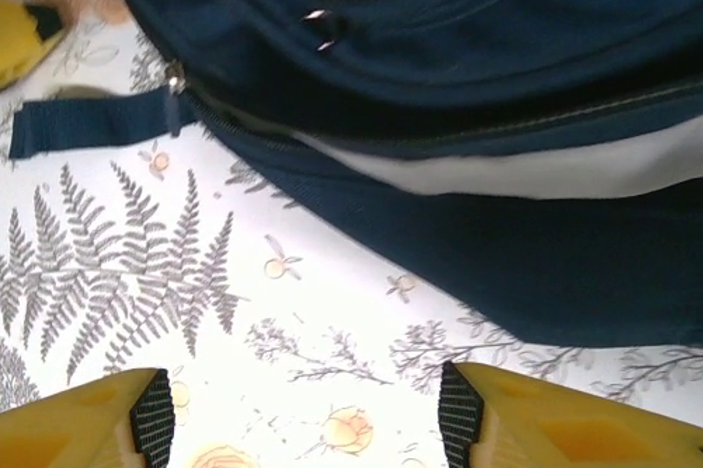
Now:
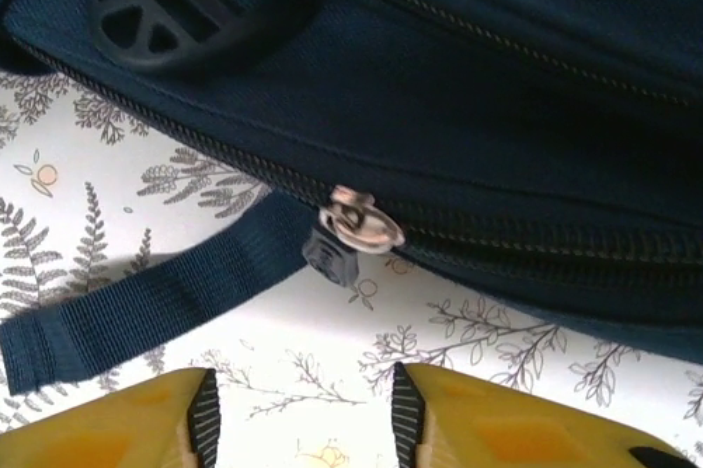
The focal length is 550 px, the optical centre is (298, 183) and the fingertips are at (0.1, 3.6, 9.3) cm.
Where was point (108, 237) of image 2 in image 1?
[201, 215]
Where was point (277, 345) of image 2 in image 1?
[323, 321]
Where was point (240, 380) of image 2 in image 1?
[290, 347]
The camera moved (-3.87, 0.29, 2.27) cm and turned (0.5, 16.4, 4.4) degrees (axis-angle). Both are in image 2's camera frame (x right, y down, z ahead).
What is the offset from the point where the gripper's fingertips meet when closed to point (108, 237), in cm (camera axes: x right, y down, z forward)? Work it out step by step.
Same point in image 1: (201, 215)
Lens distortion: small
Without the rotation = (201, 215) rotated by (-0.5, -16.4, -4.4) degrees = (28, 238)
Shift in x = 28 - 108 = -80 px
Pixels from centre = 28 - 298 = -270 px
Depth = (focal length * move right - pixels from centre * move ahead) / shift = (550 * (-3.87) - (-270) * 2.27) / (-80) = (-2128.5 - (-612.9)) / (-80) = -1515.6 / (-80) = 18.9 cm
Right of the camera = (x - centre x) * depth / focal length = (108 - 298) * 18.9 / 550 = -6.5 cm
Down from the camera = (y - centre y) * depth / focal length = (237 - 183) * 18.9 / 550 = 1.9 cm
From the fingertips = (right, down, depth) - fingertips = (-6.5, 1.9, 18.9) - (0.1, 3.6, 9.3) = (-6.6, -1.7, 9.6) cm
Would closing now pinch that exact spot? no
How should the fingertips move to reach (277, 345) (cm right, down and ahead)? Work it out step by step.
Same point in image 1: (323, 321)
Lens distortion: small
Without the rotation = (323, 321) rotated by (-0.5, -16.4, -4.4) degrees = (174, 334)
Shift in x = 174 - 277 = -103 px
Pixels from centre = 174 - 298 = -124 px
Depth = (focal length * move right - pixels from centre * move ahead) / shift = (550 * (-3.87) - (-124) * 2.27) / (-103) = (-2128.5 - (-281.48)) / (-103) = -1847.02 / (-103) = 17.9 cm
Right of the camera = (x - centre x) * depth / focal length = (277 - 298) * 17.9 / 550 = -0.7 cm
Down from the camera = (y - centre y) * depth / focal length = (345 - 183) * 17.9 / 550 = 5.3 cm
From the fingertips = (right, down, depth) - fingertips = (-0.7, 5.3, 17.9) - (0.1, 3.6, 9.3) = (-0.8, 1.7, 8.6) cm
Would closing now pinch that exact spot? no
